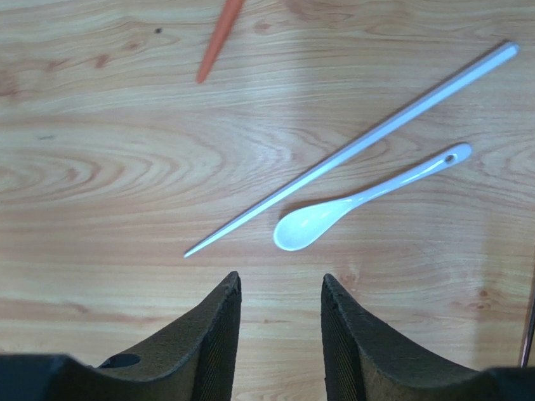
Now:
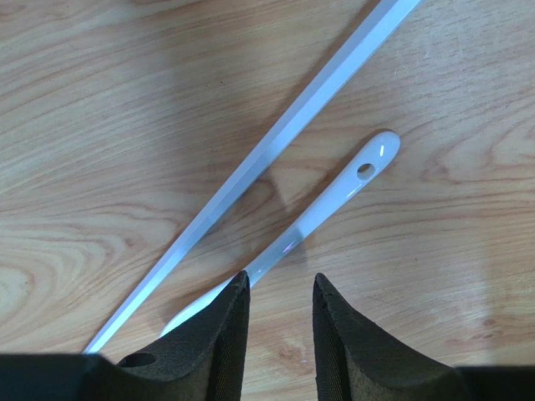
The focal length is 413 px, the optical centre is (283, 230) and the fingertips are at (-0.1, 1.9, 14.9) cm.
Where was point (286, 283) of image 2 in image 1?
[368, 216]
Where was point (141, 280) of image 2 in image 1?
[283, 186]
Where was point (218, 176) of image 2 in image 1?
[361, 130]
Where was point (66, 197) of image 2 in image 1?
[278, 116]
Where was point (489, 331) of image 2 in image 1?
[482, 302]
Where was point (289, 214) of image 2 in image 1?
[391, 166]
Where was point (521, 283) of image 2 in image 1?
[510, 264]
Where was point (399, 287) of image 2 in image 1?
[435, 242]
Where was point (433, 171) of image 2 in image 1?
[476, 163]
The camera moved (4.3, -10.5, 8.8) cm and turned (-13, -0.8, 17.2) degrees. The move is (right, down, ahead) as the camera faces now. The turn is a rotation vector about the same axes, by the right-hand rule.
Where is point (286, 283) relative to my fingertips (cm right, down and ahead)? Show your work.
In image 1: (368, 216)
Lens distortion: small
Corrected for the turn = (368, 216) rotated by (13, 0.8, -17.2) degrees = (355, 94)
Disparity in y = 94 - 283 = -189 px
Pixels from centre = 94 - 230 = -136 px
Depth = (focal length * move down - pixels from centre * move ahead) / disparity = (413 * (-10.5) - (-136) * 8.8) / (-189) = (-4336.5 - (-1196.8)) / (-189) = -3139.7 / (-189) = 16.6 cm
Right of the camera = (x - centre x) * depth / focal length = (286 - 283) * 16.6 / 413 = 0.1 cm
Down from the camera = (y - centre y) * depth / focal length = (283 - 230) * 16.6 / 413 = 2.1 cm
From the fingertips = (right, down, depth) - fingertips = (0.1, 2.1, 16.6) - (-0.1, 1.9, 14.9) = (0.2, 0.2, 1.7) cm
Would closing now pinch that exact spot? maybe
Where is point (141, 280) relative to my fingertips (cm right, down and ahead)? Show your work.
In image 1: (283, 186)
Lens distortion: small
Corrected for the turn = (283, 186) rotated by (13, 0.8, -17.2) degrees = (261, 90)
Disparity in y = 90 - 280 = -190 px
Pixels from centre = 90 - 230 = -140 px
Depth = (focal length * move down - pixels from centre * move ahead) / disparity = (413 * (-10.5) - (-140) * 8.8) / (-190) = (-4336.5 - (-1232)) / (-190) = -3104.5 / (-190) = 16.3 cm
Right of the camera = (x - centre x) * depth / focal length = (141 - 283) * 16.3 / 413 = -5.6 cm
Down from the camera = (y - centre y) * depth / focal length = (280 - 230) * 16.3 / 413 = 2.0 cm
From the fingertips = (right, down, depth) - fingertips = (-5.6, 2.0, 16.3) - (-0.1, 1.9, 14.9) = (-5.5, 0.1, 1.4) cm
Would closing now pinch that exact spot? no
